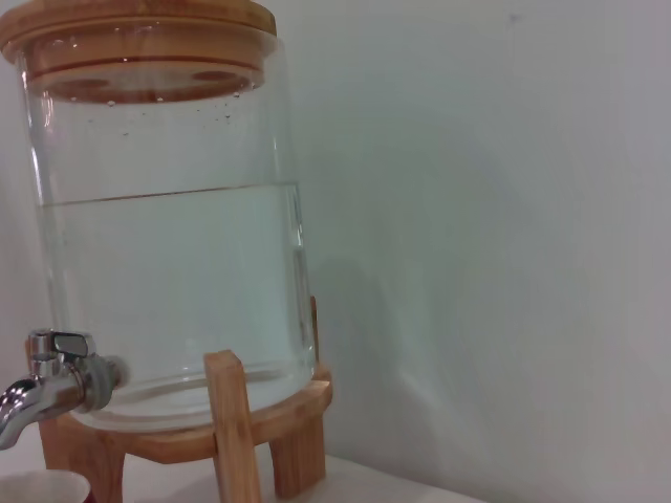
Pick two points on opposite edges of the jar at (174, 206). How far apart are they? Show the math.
True span ≈ 14.0 cm
Edge pixels: (40, 221), (297, 193)
Span in pixels = sqrt((297 - 40)^2 + (221 - 193)^2) = 259 px
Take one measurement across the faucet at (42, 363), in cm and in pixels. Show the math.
True span ≈ 4.4 cm
Edge pixels: (30, 334), (63, 412)
Span in pixels = sqrt((63 - 30)^2 + (412 - 334)^2) = 85 px
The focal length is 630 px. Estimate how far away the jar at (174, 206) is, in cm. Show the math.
Depth = focal length * true span / span in pixels = 630 * 14.0 / 259 = 34.1 cm
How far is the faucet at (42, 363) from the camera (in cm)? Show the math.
Depth = focal length * true span / span in pixels = 630 * 4.4 / 85 = 32.6 cm
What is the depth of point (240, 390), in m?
0.301
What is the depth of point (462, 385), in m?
0.446
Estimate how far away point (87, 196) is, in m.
0.326
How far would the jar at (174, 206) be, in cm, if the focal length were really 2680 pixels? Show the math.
Depth = focal length * true span / span in pixels = 2680 * 14.0 / 259 = 144.9 cm
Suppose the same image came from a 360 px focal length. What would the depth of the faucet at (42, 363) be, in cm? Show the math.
Depth = focal length * true span / span in pixels = 360 * 4.4 / 85 = 18.6 cm
